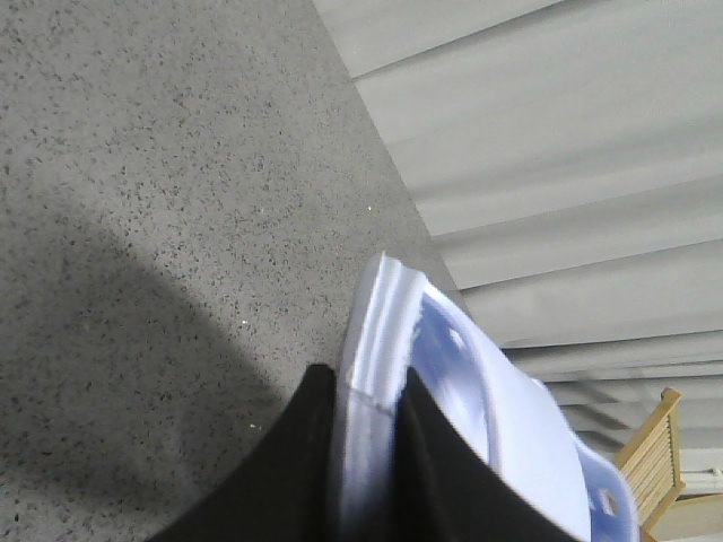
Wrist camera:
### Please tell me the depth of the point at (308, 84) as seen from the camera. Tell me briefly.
That's 470 mm.

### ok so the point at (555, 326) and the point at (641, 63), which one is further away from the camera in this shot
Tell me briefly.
The farther one is the point at (555, 326).

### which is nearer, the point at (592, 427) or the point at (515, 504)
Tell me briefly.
The point at (515, 504) is closer to the camera.

